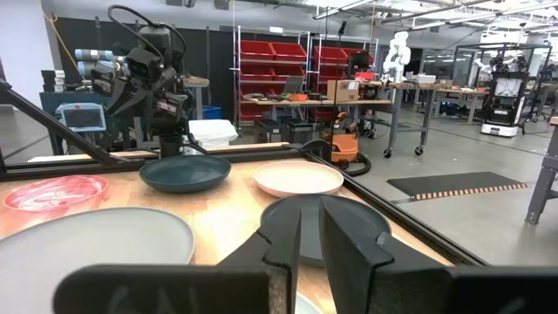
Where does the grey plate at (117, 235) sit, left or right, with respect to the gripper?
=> Left.
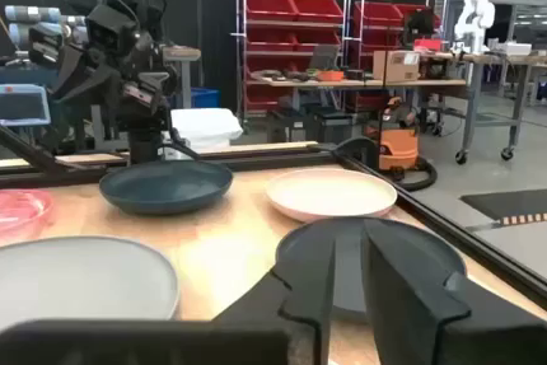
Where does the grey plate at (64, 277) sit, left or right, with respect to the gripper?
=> Left.
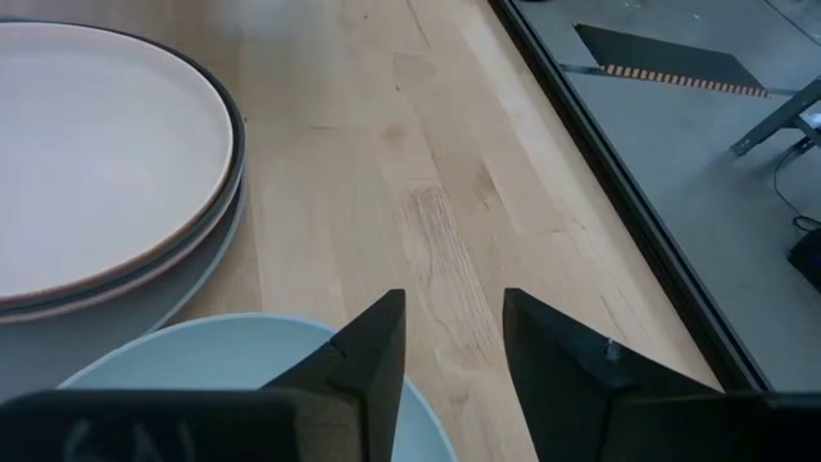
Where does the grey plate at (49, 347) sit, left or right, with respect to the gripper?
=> Left.
